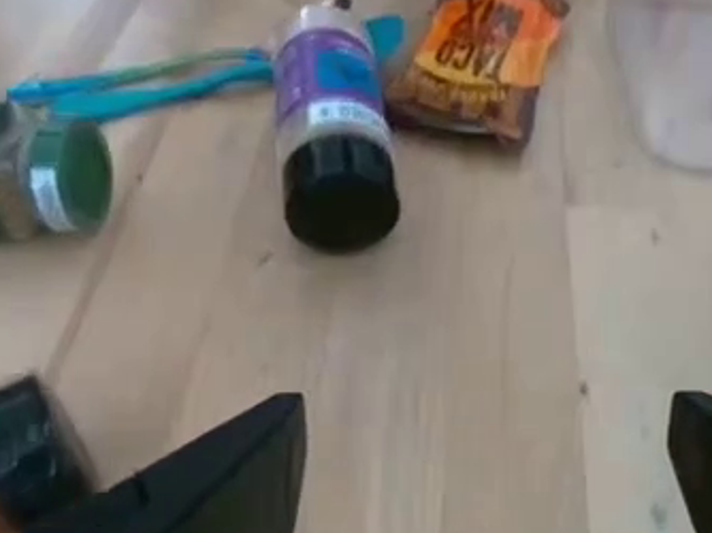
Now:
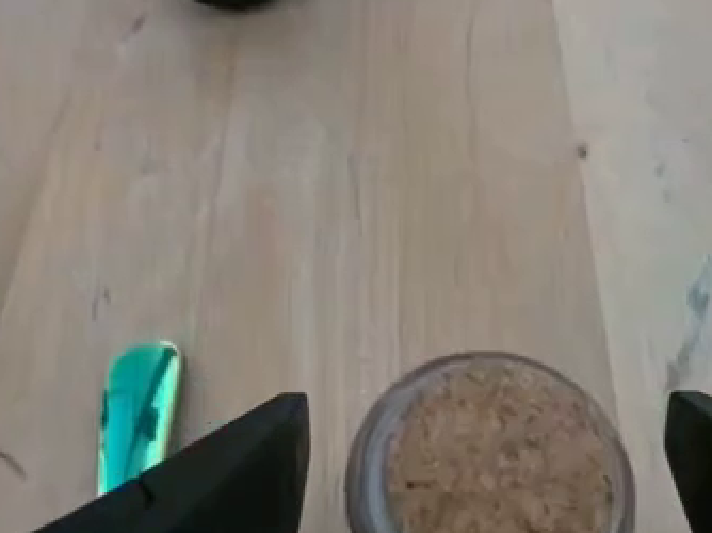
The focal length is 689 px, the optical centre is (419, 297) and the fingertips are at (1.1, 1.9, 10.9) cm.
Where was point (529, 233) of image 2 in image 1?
[540, 453]
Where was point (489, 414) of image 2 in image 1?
out of view
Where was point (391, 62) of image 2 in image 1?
[447, 305]
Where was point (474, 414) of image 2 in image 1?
out of view
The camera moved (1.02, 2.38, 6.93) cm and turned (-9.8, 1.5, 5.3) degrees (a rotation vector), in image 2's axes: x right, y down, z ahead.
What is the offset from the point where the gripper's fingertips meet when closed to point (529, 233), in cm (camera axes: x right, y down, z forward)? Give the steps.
Same point in image 1: (540, 453)
Lens distortion: small
Corrected for the turn = (540, 453) rotated by (9.8, -1.5, -5.3) degrees = (527, 322)
Parallax in y = 322 - 233 = 89 px
Pixels from centre = 322 - 297 = 25 px
Depth = (focal length * move down - pixels from centre * move ahead) / parallax = (689 * 2.38 - 25 * 6.93) / 89 = (1639.82 - 173.25) / 89 = 1466.57 / 89 = 16.5 cm
Right of the camera = (x - centre x) * depth / focal length = (529 - 419) * 16.5 / 689 = 2.6 cm
Down from the camera = (y - centre y) * depth / focal length = (233 - 297) * 16.5 / 689 = -1.5 cm
From the fingertips = (right, down, depth) - fingertips = (2.6, -1.5, 16.5) - (1.1, 1.9, 10.9) = (1.5, -3.4, 5.6) cm
Would the fingertips close on that exact spot? no
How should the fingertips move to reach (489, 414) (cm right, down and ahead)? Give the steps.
Same point in image 1: out of view, so can't triangulate
Depth: about 9.1 cm
Right of the camera = (x - centre x) * depth / focal length = (489 - 419) * 9.1 / 689 = 0.9 cm
Down from the camera = (y - centre y) * depth / focal length = (414 - 297) * 9.1 / 689 = 1.5 cm
From the fingertips = (right, down, depth) - fingertips = (0.9, 1.5, 9.1) - (1.1, 1.9, 10.9) = (-0.2, -0.4, -1.8) cm
Would the fingertips close on that exact spot? yes
